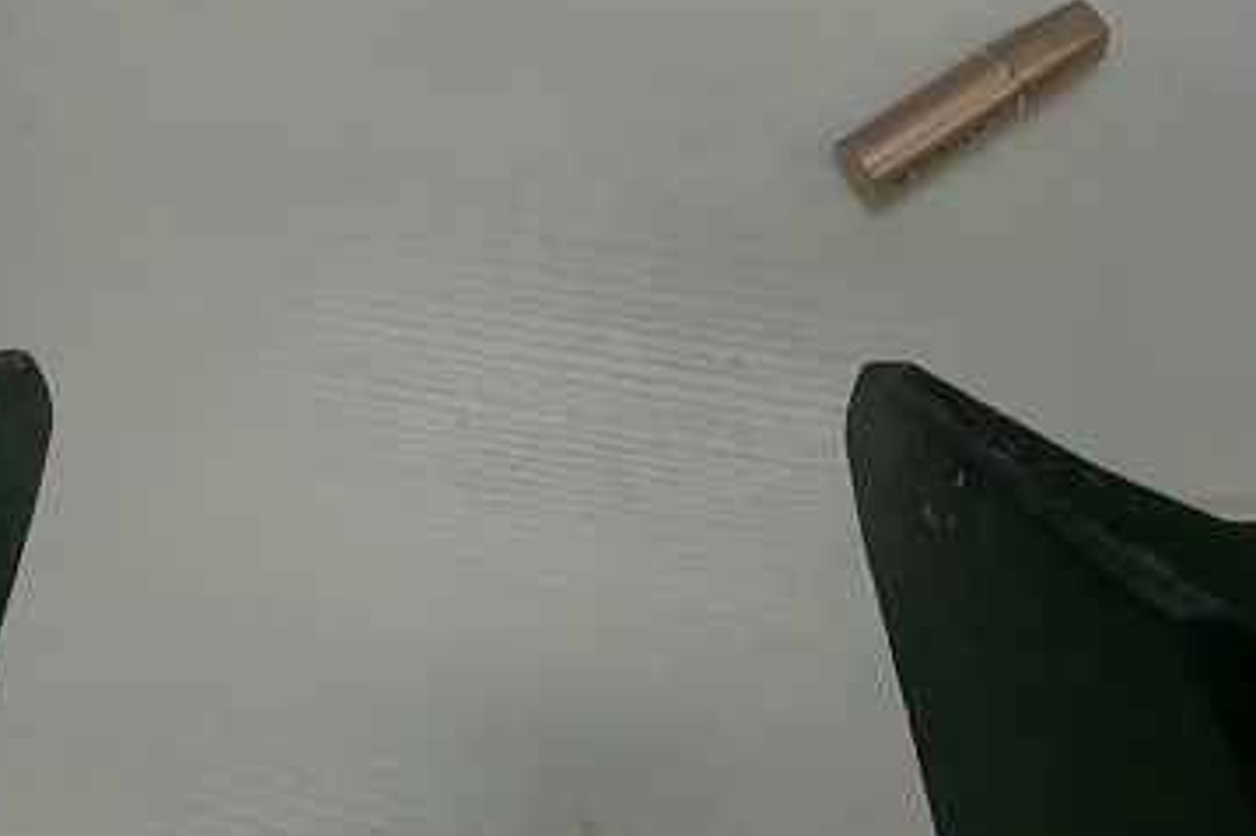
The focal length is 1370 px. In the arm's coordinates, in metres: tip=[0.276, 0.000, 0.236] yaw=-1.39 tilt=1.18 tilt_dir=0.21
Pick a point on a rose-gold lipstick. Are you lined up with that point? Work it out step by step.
Rose-gold lipstick: pixel (974, 103)
Where the gripper would land, going straight down: (531, 538)
Error right in the image ≈ 0.119 m
Error up in the image ≈ 0.112 m
Image right, in the arm's axes = (cos(yaw), sin(yaw)) = (cos(-1.39), sin(-1.39)) = (0.180, -0.984)
Image up, in the arm's axes = (-sin(yaw), cos(yaw)) = (0.984, 0.180)
Move = error right * image right + error up * image up = 0.119 * (0.180, -0.984) + 0.112 * (0.984, 0.180) = (0.132, -0.097) m
Goal = tip + move = (0.276, 0.000) + (0.132, -0.097) = (0.408, -0.097) m
Length of the move = sqrt(0.132^2 + (-0.097)^2) = 0.164 m
Lined up (within 0.02 m)? 0.164 >= 0.02, so no
